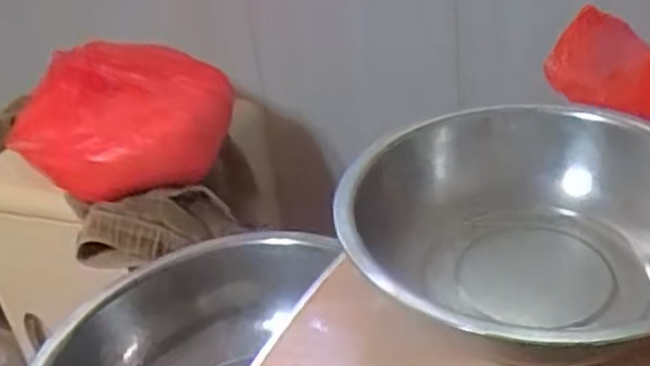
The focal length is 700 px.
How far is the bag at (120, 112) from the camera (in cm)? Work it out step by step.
Edges: (14, 122), (231, 121)
True span ≈ 26.9 cm
Apparent span = sqrt((231 - 14)^2 + (122 - 121)^2) = 217 px
Depth = focal length * true span / apparent span = 700 * 26.9 / 217 = 86.8 cm
